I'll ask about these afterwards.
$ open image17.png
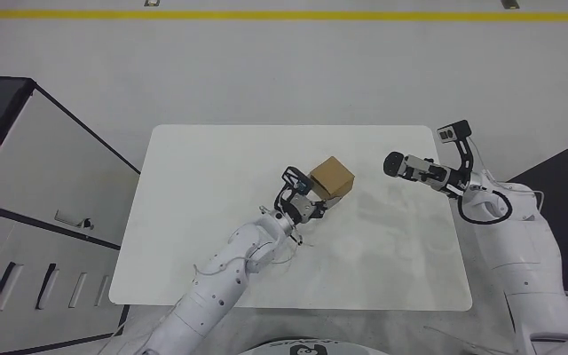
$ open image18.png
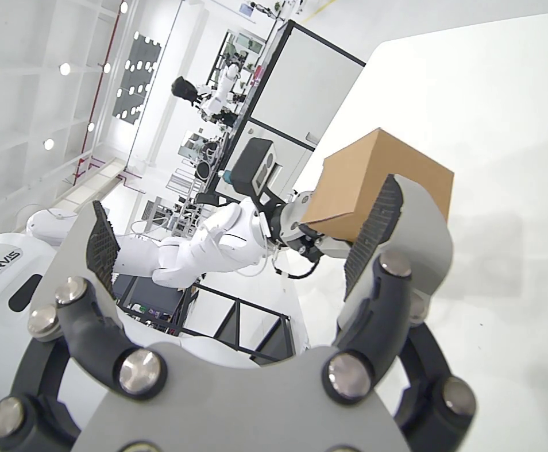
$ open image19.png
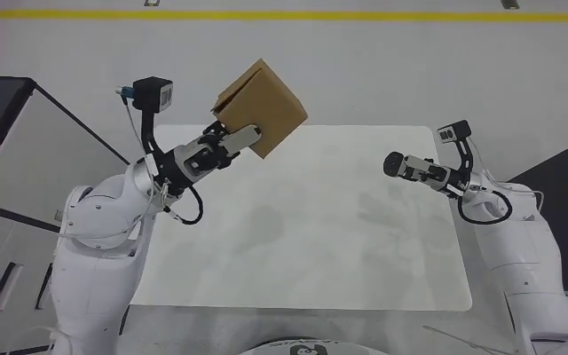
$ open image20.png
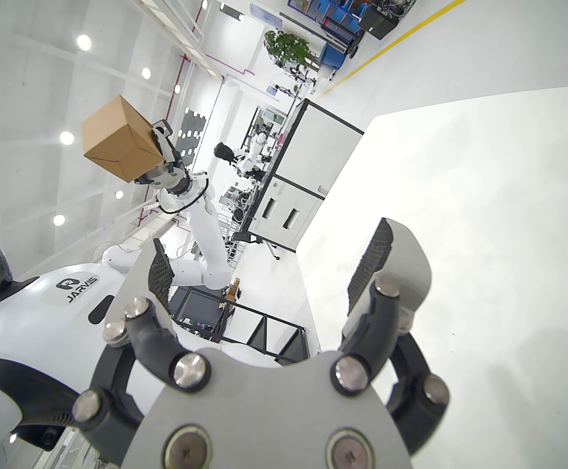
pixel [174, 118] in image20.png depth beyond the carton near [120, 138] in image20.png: 536 cm
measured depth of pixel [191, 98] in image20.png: 570 cm
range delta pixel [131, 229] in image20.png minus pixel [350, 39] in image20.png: 173 cm
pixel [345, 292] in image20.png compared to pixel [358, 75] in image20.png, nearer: pixel [345, 292] in image20.png
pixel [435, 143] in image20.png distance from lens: 42 cm
